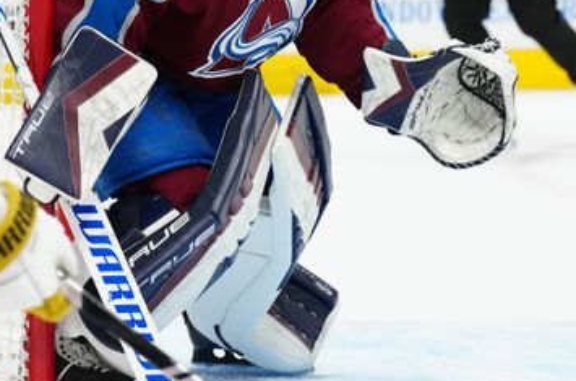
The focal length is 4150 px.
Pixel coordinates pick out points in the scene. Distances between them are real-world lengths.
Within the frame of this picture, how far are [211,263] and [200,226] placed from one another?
0.09 metres

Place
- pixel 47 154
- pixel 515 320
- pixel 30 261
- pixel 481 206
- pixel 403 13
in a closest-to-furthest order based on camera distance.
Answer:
pixel 30 261 < pixel 47 154 < pixel 515 320 < pixel 481 206 < pixel 403 13

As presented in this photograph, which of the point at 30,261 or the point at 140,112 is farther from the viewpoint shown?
the point at 140,112

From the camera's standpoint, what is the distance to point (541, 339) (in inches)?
303

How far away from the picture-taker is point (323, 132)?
6917 mm

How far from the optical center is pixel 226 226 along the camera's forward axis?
6.38 metres

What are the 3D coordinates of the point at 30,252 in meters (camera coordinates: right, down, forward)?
(-0.27, 0.07, 4.40)

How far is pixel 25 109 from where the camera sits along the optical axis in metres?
6.54

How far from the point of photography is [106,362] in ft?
21.4

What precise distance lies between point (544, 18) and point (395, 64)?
565 centimetres

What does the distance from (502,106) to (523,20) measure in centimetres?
576

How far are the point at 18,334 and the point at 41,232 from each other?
2258 mm

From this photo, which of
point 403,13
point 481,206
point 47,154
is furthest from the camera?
point 403,13

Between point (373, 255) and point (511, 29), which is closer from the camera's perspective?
point (373, 255)

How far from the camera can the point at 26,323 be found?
6549mm

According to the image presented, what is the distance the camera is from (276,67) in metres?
14.3

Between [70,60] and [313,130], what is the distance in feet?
2.50

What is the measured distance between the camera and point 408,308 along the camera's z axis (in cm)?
823

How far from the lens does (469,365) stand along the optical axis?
724cm

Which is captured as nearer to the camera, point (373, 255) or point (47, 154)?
point (47, 154)

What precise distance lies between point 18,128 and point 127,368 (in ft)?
1.75

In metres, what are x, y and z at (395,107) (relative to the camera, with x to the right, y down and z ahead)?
(0.18, -0.14, 6.81)

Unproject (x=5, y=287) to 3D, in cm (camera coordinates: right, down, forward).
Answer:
(-30, 10, 440)
